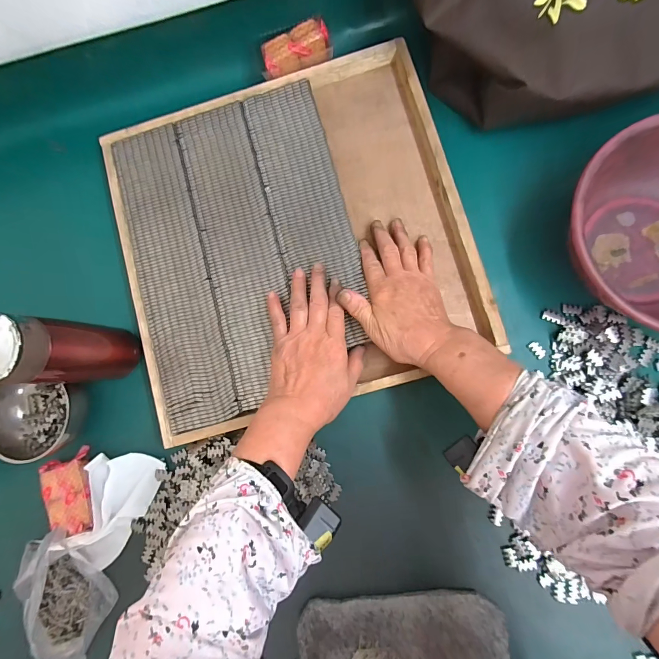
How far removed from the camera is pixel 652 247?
39.2cm

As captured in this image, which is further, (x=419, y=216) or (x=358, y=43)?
(x=358, y=43)

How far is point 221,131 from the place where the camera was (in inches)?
17.10

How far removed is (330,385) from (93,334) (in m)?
0.286

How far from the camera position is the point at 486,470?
282mm

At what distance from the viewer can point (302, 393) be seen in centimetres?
33.8

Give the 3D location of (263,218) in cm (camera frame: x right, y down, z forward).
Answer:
(-8.0, -13.3, 41.7)

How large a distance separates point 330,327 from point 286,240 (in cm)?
12.5

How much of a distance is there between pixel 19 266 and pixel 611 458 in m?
0.849

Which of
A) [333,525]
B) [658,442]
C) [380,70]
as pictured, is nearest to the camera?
[333,525]

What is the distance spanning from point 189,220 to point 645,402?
54.7 centimetres

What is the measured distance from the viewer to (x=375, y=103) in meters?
0.444

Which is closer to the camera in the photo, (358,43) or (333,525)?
(333,525)

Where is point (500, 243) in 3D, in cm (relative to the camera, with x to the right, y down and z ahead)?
(20.5, -10.3, 42.2)

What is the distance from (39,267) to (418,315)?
683 mm

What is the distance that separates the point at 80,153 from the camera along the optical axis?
525mm

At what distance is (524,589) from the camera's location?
14.85 inches

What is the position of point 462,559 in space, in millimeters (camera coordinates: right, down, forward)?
(148, 256, 389)

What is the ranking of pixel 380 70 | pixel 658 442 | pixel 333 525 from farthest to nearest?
1. pixel 380 70
2. pixel 658 442
3. pixel 333 525

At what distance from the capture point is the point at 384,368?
40.0 cm

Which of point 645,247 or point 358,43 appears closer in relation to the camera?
point 645,247

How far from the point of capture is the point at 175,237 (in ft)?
1.396

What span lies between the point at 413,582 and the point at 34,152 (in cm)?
76.8
